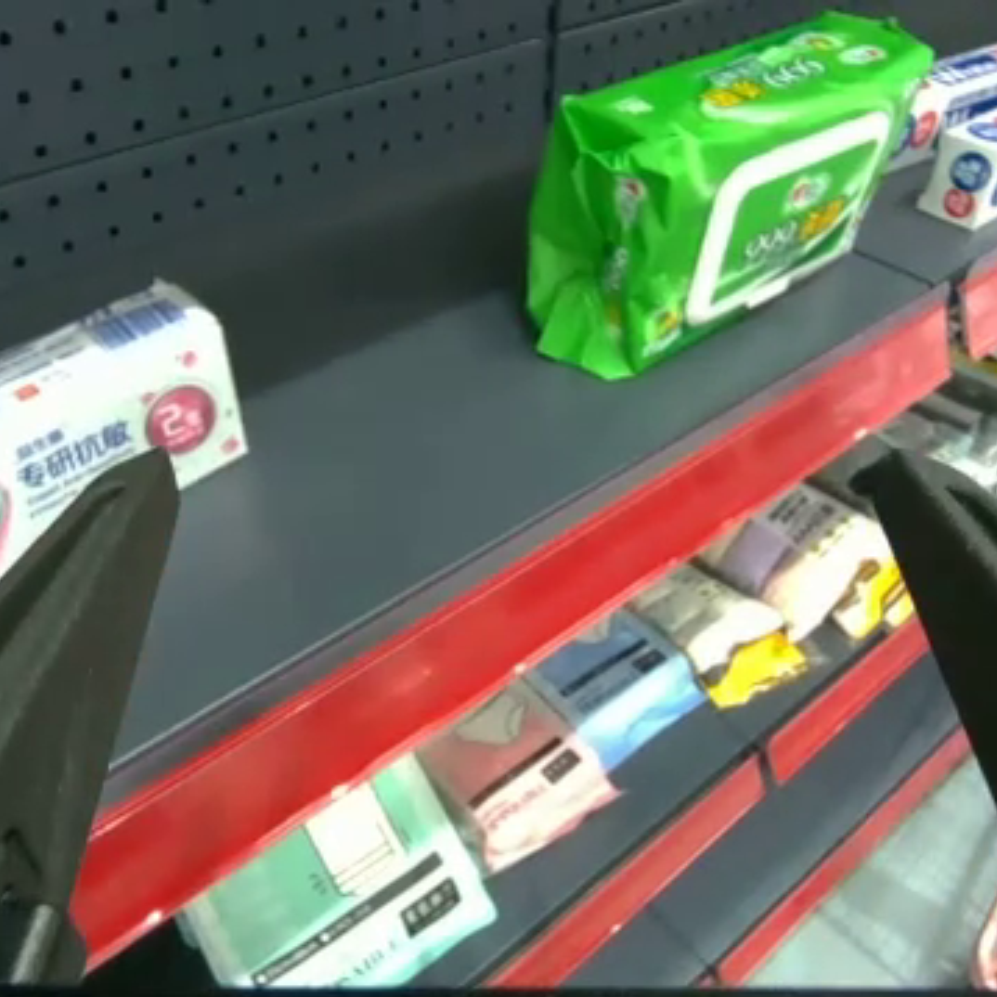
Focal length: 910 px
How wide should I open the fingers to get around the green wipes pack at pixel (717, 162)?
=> ~4.3 in
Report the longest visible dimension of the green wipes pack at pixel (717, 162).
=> ~7.1 in
